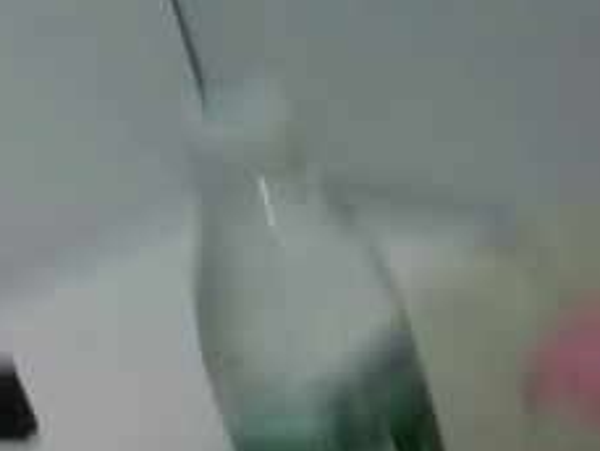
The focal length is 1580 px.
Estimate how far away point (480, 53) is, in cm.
74.6
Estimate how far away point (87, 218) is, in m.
0.962
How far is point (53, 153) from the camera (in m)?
0.950
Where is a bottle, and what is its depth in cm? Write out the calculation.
Position in the image: (326, 418)
Opposite edges: (210, 385), (410, 325)
Apparent size = sqrt((410 - 210)^2 + (385 - 325)^2) = 209 px
Real size ≈ 5.8 cm
Depth = focal length * real size / apparent size = 1580 * 5.8 / 209 = 43.8 cm
